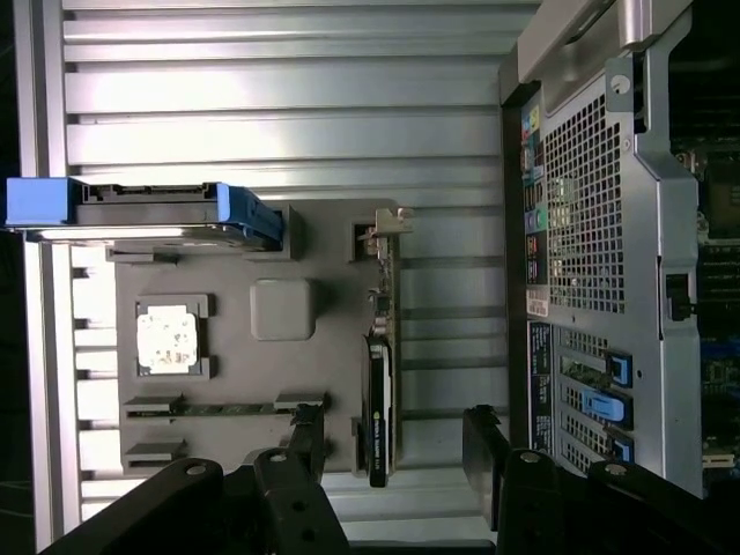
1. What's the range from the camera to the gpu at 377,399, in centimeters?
27.6
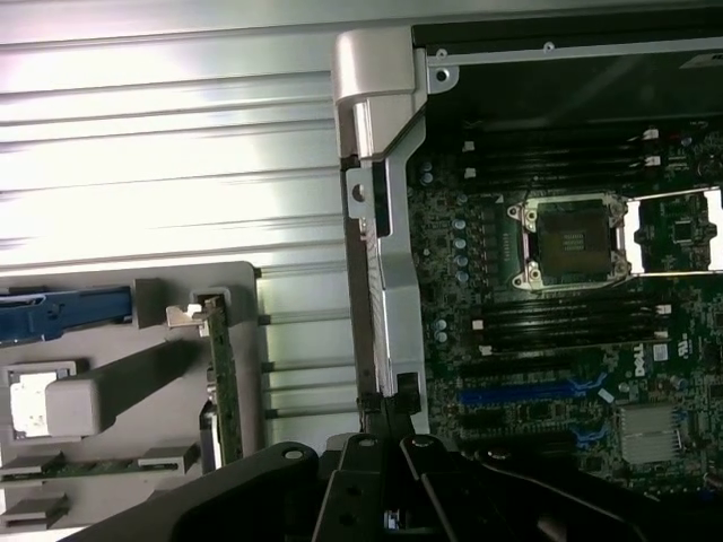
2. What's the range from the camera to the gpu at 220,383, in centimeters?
29.7
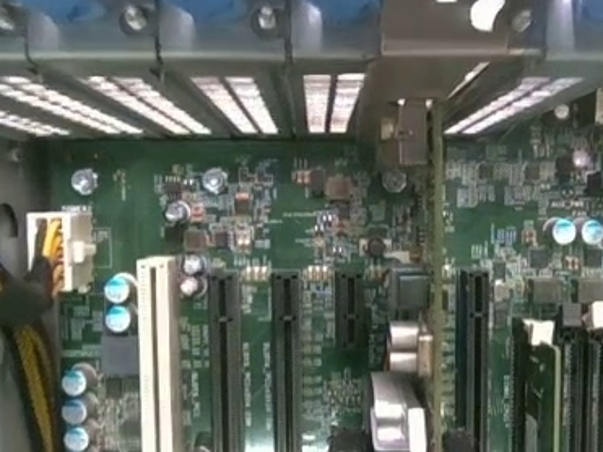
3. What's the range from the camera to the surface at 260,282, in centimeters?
21.2
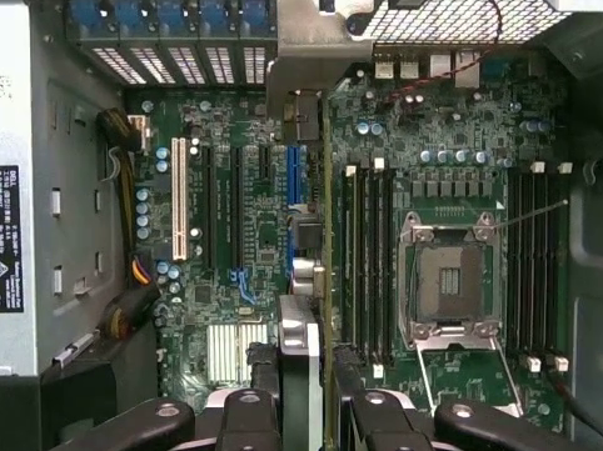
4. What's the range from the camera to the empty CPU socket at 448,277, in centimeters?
37.1
